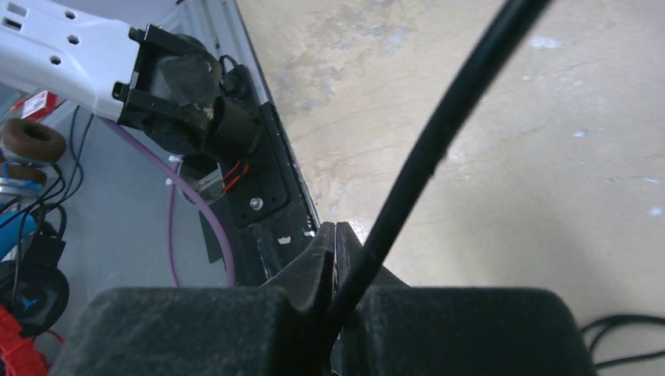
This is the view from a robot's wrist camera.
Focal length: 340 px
> Which object, the spot at column 311, row 37 or the spot at column 609, row 82, has more distance to the camera?
The spot at column 311, row 37
> what is distance between the spot at column 207, row 44 and the spot at column 239, row 319
Report lengths in centimetres. A rough figure will do. Write numbers in words.
Fifty-two centimetres
> How distant is the spot at column 506, row 273 from the spot at column 410, row 97, in centimetres? A rough figure will do. Write numbers in words.
Eighteen centimetres
> the depth at the spot at column 49, row 84, in centimetres? A rough figure will do. Write numbers in words.
Twenty-three centimetres
> Tell which is farther away: the spot at column 410, row 97 or the spot at column 207, row 44.
The spot at column 207, row 44
> How much more distant than the spot at column 239, row 319 is the spot at column 506, row 273, in centimetres? A rough figure will do. Write numbers in words.
Twenty-two centimetres
